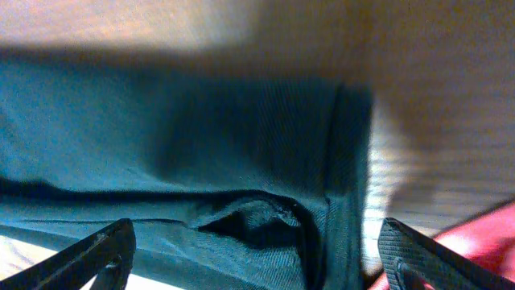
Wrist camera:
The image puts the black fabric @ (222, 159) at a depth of 10.6 cm.
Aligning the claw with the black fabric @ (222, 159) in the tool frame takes 1.3 cm left and 2.1 cm up.
